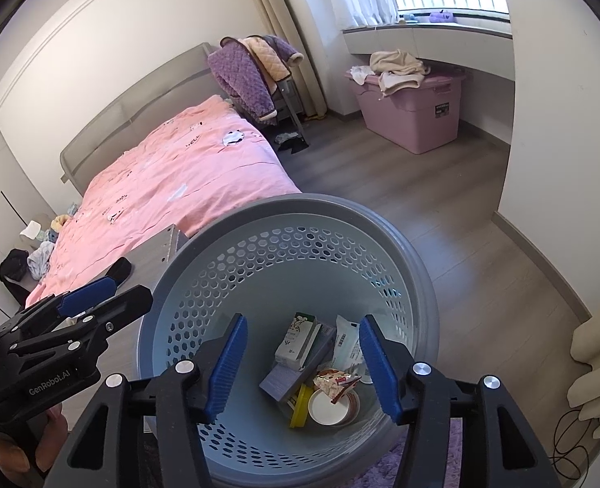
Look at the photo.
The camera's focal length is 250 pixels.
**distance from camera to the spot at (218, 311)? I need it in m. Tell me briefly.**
From the lens, the spot at (218, 311) is about 0.298 m away.

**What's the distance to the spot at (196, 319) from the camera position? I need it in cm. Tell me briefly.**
The distance between the lens and the spot at (196, 319) is 27.0 cm.

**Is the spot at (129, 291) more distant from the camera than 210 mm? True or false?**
False

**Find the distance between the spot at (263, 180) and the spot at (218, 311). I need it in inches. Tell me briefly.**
Measured point to point, the spot at (263, 180) and the spot at (218, 311) are 14.5 in apart.

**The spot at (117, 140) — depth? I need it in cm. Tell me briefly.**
From the viewpoint of this photo, the spot at (117, 140) is 174.1 cm away.

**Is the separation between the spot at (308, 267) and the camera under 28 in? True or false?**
True

